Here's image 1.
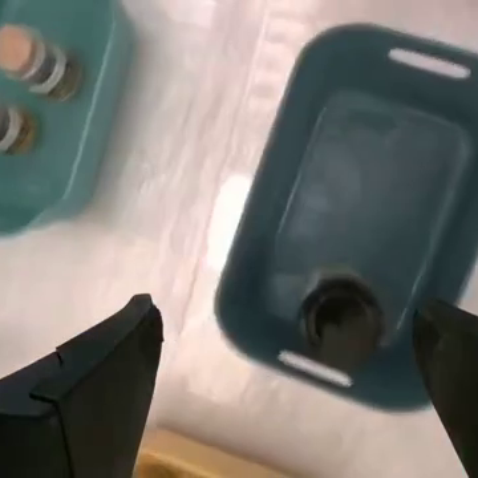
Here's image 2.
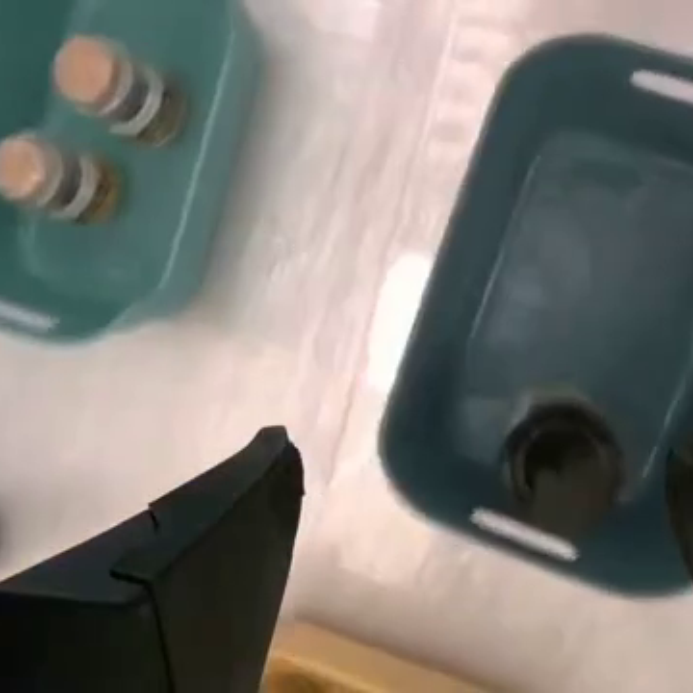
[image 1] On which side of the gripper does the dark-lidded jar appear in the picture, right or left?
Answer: Right.
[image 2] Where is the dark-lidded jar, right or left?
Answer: Right.
